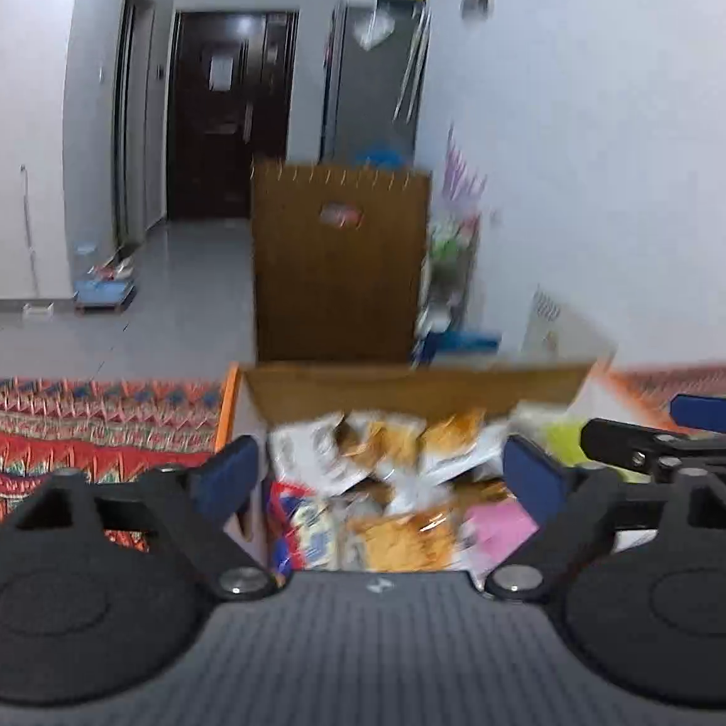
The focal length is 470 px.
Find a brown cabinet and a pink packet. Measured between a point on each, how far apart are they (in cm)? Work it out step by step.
Brown cabinet: pixel (339, 268), depth ≈ 100.8 cm
Pink packet: pixel (503, 528), depth ≈ 27.5 cm
Offset in the image plane ≈ 30.8 cm
Depth offset = 100.8 - 27.5 = 73.3 cm
Straight-line distance = √(offset in the image plane² + depth offset²) = √(30.8² + 73.3²) = 79.5 cm
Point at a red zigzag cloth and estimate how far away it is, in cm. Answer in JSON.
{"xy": [41, 418], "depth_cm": 34.8}
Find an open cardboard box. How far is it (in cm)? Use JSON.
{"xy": [418, 387], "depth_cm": 39.0}
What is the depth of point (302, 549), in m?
0.25
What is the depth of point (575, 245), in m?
1.25
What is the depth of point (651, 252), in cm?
95.1
